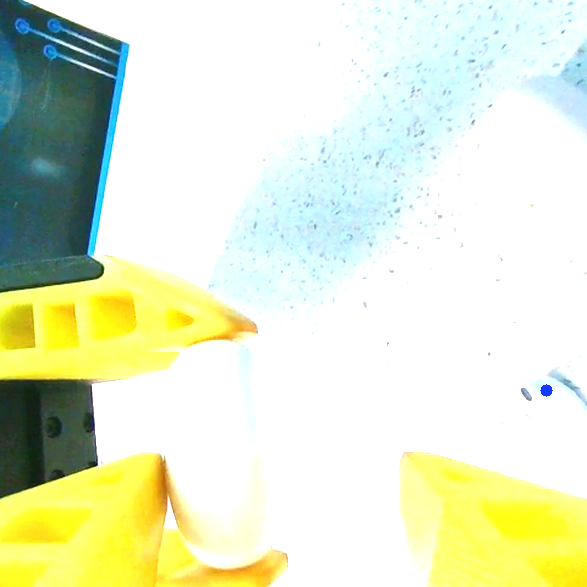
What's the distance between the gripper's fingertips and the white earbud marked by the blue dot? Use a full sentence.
The gap between the jaw tips and the white earbud marked by the blue dot is about 15.1cm.
